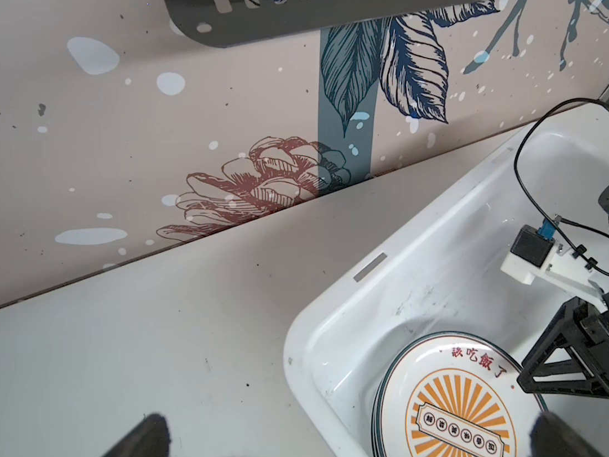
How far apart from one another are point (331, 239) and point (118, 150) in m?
0.262

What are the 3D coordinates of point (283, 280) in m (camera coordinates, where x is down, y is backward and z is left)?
(0.060, -0.473, 0.023)

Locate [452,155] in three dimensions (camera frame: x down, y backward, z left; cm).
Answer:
(-11.4, -59.2, -24.8)

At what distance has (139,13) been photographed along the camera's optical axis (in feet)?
1.008

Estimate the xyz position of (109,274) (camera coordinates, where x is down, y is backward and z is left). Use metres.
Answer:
(0.051, -0.478, 0.228)

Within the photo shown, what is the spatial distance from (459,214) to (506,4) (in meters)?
0.282

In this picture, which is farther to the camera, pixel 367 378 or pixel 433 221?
pixel 367 378

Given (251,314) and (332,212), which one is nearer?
(251,314)

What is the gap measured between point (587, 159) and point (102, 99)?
51.0 cm

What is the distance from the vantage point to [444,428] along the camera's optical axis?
36.4cm

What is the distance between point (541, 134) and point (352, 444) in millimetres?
381

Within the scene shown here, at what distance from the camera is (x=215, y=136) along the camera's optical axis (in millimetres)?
420

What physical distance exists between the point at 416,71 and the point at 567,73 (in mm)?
350

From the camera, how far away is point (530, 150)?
0.408 m

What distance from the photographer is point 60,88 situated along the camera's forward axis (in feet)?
1.071

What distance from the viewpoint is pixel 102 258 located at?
480 millimetres

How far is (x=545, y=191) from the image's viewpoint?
46.0 cm

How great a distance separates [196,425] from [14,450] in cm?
16.0

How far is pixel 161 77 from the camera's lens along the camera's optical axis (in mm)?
351

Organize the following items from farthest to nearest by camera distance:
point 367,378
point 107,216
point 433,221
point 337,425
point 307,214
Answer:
point 307,214 → point 107,216 → point 367,378 → point 433,221 → point 337,425

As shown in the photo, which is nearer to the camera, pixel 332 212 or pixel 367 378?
pixel 367 378

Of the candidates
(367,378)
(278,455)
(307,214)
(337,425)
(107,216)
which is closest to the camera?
(337,425)

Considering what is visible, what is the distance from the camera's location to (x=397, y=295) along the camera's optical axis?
0.394m
